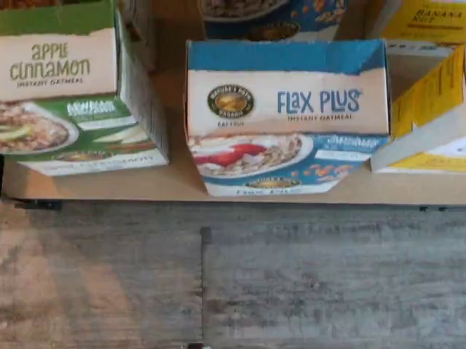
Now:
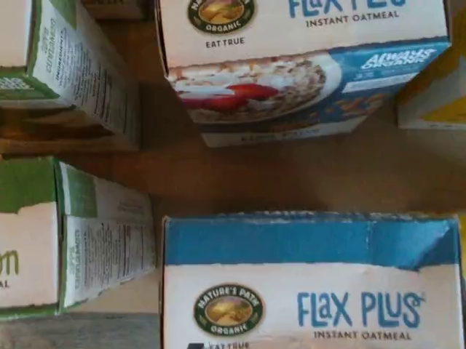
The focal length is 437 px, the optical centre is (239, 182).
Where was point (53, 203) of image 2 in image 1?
[113, 28]
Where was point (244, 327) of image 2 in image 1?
[241, 113]
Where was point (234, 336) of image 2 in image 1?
[234, 117]
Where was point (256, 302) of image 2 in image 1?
[249, 97]
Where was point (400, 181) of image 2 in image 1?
hidden
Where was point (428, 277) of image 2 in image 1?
[365, 78]
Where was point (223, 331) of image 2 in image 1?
[226, 114]
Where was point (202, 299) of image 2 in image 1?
[212, 93]
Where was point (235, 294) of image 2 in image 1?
[235, 91]
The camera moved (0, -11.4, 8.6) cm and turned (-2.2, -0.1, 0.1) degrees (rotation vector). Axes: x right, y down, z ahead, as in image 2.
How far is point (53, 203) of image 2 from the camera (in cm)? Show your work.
Match in image 1: (113, 28)
Lens distortion: small
With the camera's turn undone = (113, 28) rotated by (2.2, 0.1, -0.1) degrees = (112, 9)
Disparity in y = 9 − 203 = -194 px
Pixels from centre = 9 − 182 = -173 px
Depth = (focal length × move down − pixels from centre × move ahead) ÷ disparity = (437 × (-11.4) − (-173) × 8.6) ÷ (-194) = (-4981.8 − (-1487.8)) ÷ (-194) = -3494 ÷ (-194) = 18.0 cm
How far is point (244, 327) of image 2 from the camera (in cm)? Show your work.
Match in image 1: (241, 113)
Lens distortion: small
With the camera's turn undone = (241, 113) rotated by (2.2, 0.1, -0.1) degrees = (242, 96)
Disparity in y = 96 − 327 = -231 px
Pixels from centre = 96 − 182 = -86 px
Depth = (focal length × move down − pixels from centre × move ahead) ÷ disparity = (437 × (-11.4) − (-86) × 8.6) ÷ (-231) = (-4981.8 − (-739.6)) ÷ (-231) = -4242.2 ÷ (-231) = 18.4 cm
